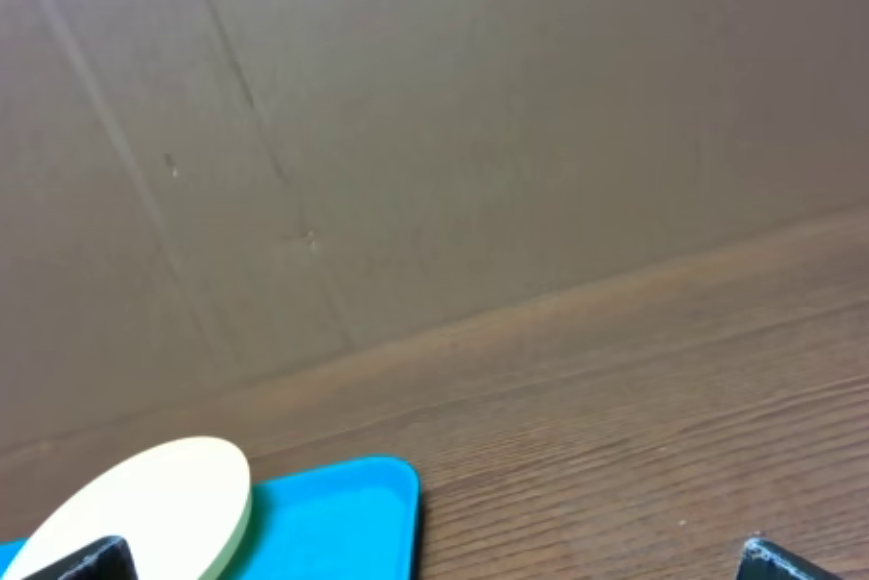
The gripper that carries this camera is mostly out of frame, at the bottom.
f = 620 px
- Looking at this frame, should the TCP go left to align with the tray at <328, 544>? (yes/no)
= Yes
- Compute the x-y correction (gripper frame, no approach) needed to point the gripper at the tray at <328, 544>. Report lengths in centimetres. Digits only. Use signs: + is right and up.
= [-6.6, -20.6]
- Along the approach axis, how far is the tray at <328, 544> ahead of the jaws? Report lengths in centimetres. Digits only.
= 23.0
